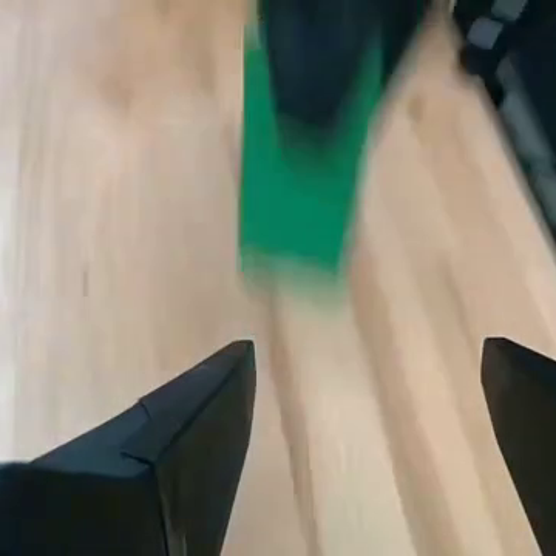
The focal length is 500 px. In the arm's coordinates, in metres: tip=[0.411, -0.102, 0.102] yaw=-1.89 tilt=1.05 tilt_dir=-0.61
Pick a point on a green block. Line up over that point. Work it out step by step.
Green block: pixel (294, 170)
Going straight down, the gripper lands at: (226, 480)
Error right in the image ≈ -0.025 m (measured parallel to the ground, though from here the point appears right of the landing spot)
Error up in the image ≈ 0.040 m
Image right, in the arm's axes = (cos(yaw), sin(yaw)) = (cos(-1.89), sin(-1.89)) = (-0.314, -0.949)
Image up, in the arm's axes = (-sin(yaw), cos(yaw)) = (0.949, -0.314)
Move = error right × image right + error up × image up = -0.025 × (-0.314, -0.949) + 0.040 × (0.949, -0.314) = (0.046, 0.011) m
New position = tip + move = (0.411, -0.102) + (0.046, 0.011) = (0.457, -0.091) m
Length of the move = √(0.046² + 0.011²) = 0.047 m
Already lined up (within 0.02 m)? 0.047 ≥ 0.02, so no
